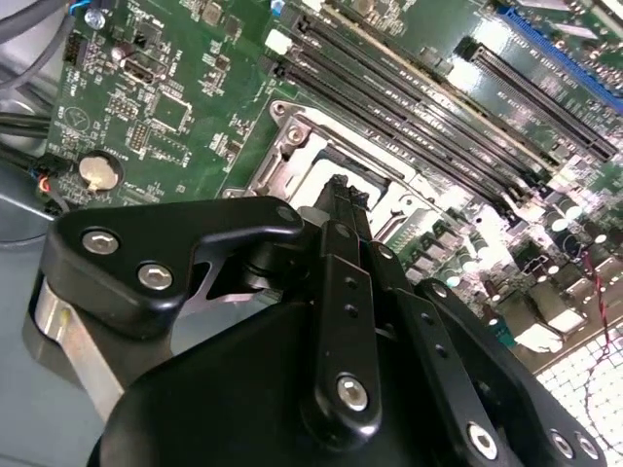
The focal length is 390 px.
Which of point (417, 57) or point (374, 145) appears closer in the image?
point (417, 57)

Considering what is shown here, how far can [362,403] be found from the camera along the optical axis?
0.204ft

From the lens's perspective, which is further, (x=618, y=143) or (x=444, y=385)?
(x=618, y=143)

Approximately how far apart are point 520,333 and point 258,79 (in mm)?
204

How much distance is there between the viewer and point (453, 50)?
0.168 m

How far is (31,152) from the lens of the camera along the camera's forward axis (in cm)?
22.1

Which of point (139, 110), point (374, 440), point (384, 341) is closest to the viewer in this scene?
point (374, 440)

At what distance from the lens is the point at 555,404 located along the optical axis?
87 millimetres

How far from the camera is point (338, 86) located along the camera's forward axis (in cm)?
17.7

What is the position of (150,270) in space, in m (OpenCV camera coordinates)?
(-0.030, 0.007, 0.073)

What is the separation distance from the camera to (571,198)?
8.15 inches

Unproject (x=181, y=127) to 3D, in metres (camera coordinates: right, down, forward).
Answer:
(-0.064, -0.052, 0.193)

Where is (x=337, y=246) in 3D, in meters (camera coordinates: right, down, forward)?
(0.008, 0.004, 0.109)

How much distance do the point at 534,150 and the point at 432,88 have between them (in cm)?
6.1

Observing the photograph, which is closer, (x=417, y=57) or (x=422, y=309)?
(x=422, y=309)

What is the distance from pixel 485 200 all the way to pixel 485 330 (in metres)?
0.115

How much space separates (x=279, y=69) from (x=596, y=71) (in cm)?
12.4

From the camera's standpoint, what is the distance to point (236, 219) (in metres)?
0.100

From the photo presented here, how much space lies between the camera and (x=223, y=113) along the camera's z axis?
0.188 meters

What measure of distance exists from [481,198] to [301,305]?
152 millimetres

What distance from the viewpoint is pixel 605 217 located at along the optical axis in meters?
0.213

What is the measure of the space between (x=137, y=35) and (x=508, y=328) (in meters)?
0.270

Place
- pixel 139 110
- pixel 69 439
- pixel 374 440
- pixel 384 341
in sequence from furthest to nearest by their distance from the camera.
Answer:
1. pixel 139 110
2. pixel 69 439
3. pixel 384 341
4. pixel 374 440
